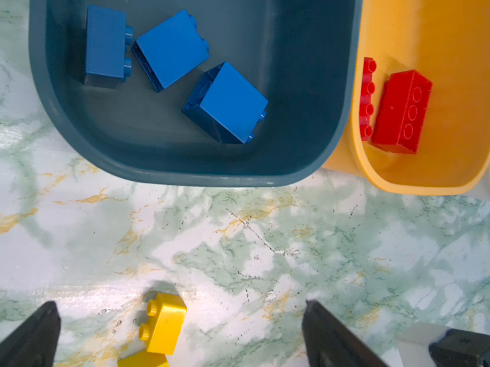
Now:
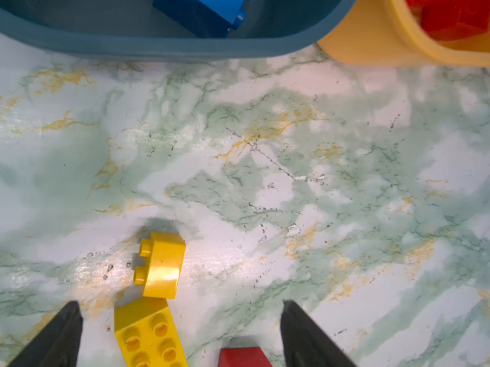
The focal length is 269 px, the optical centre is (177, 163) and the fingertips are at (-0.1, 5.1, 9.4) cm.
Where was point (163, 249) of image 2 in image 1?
[169, 311]
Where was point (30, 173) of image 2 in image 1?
[65, 238]
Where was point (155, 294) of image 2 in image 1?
[157, 350]
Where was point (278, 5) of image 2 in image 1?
[276, 125]
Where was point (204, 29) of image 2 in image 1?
[221, 139]
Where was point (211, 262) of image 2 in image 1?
[203, 321]
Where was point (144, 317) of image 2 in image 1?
out of view
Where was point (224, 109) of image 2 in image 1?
[225, 194]
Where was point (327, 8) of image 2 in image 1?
[313, 154]
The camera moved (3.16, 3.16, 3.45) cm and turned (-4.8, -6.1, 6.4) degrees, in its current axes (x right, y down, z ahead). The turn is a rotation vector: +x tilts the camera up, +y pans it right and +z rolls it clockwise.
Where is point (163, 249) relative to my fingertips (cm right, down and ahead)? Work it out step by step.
Match in image 1: (169, 311)
Lens distortion: small
Without the rotation = (169, 311) rotated by (4.8, 6.1, -6.4) degrees = (212, 282)
Parallax in x = 212 - 163 = 49 px
Pixels from centre = 212 - 177 = 35 px
Depth = (focal length · move right - pixels from centre · move ahead) / parallax = (269 · 3.16 - 35 · 3.45) / 49 = (850.04 - 120.75) / 49 = 729.29 / 49 = 14.9 cm
Right of the camera ≈ -0.8 cm
Down from the camera ≈ 4.5 cm
From the fingertips = (right, down, depth) - fingertips = (-0.8, 4.5, 14.9) - (-0.1, 5.1, 9.4) = (-0.7, -0.6, 5.5) cm
Would the fingertips close on that exact spot? no
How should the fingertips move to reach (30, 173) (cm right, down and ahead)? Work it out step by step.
Match in image 1: (65, 238)
Lens distortion: small
Without the rotation = (65, 238) rotated by (4.8, 6.1, -6.4) degrees = (106, 222)
Parallax in x = 106 - 30 = 76 px
Pixels from centre = 106 - 177 = -71 px
Depth = (focal length · move right - pixels from centre · move ahead) / parallax = (269 · 3.16 - (-71) · 3.45) / 76 = (850.04 - (-244.95)) / 76 = 1094.99 / 76 = 14.4 cm
Right of the camera = (x - centre x) · depth / focal length = (30 - 177) · 14.4 / 269 = -7.9 cm
Down from the camera = (y - centre y) · depth / focal length = (173 - 163) · 14.4 / 269 = 0.5 cm
From the fingertips = (right, down, depth) - fingertips = (-7.9, 0.5, 14.4) - (-0.1, 5.1, 9.4) = (-7.8, -4.6, 5.0) cm
Would the fingertips close on that exact spot? no
